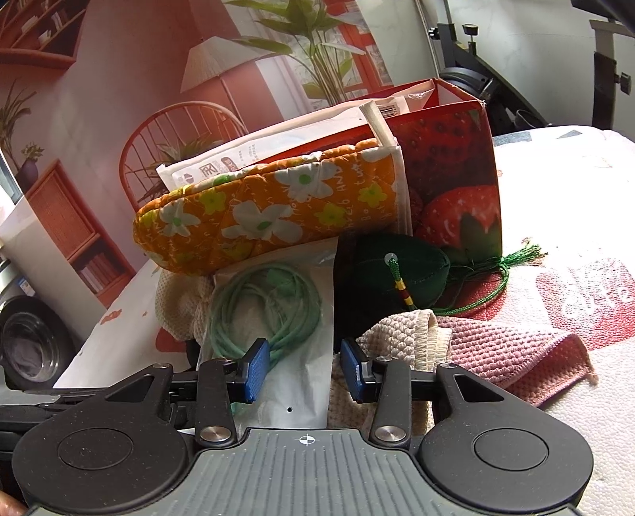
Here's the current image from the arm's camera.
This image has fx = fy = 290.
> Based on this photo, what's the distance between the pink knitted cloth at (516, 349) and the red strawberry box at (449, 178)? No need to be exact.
Roughly 120mm.
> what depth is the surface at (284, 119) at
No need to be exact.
Roughly 809mm.
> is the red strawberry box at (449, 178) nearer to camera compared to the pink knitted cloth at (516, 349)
No.
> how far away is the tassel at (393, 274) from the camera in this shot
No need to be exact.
Roughly 172mm.
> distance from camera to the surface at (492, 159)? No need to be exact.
Roughly 159mm.
